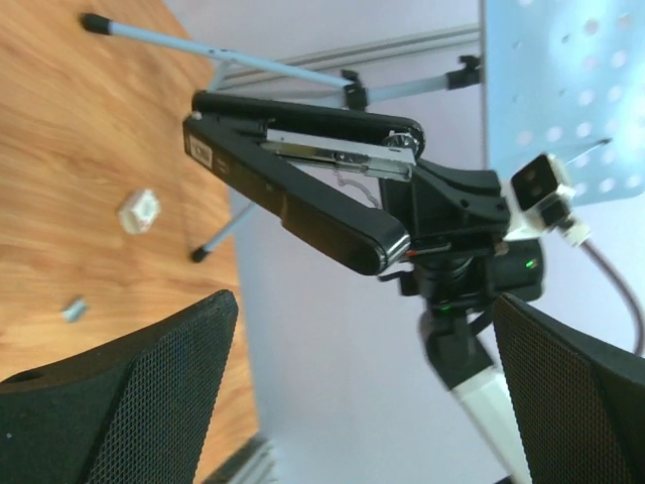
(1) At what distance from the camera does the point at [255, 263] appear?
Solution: 87.1cm
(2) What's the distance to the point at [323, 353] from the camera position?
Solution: 83.3cm
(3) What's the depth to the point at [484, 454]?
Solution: 76.6cm
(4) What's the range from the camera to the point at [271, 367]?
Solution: 84.5cm
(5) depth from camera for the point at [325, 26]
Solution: 83.0cm
